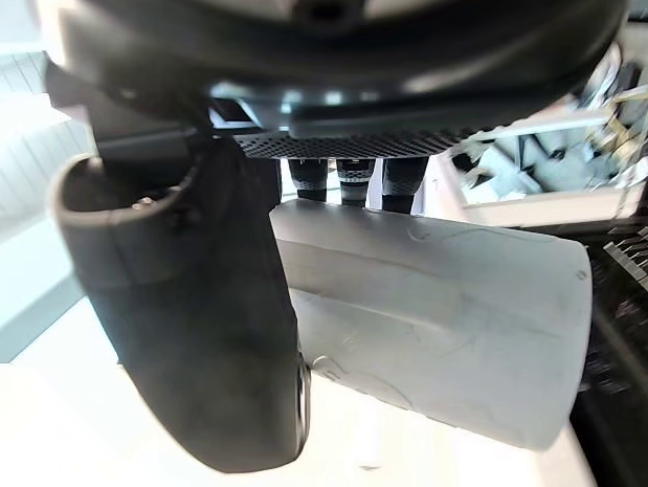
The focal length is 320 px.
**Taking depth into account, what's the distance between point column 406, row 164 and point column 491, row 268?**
~4.6 cm

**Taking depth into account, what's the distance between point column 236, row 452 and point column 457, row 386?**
~5.8 cm

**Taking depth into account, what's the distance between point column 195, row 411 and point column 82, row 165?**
~4.9 cm

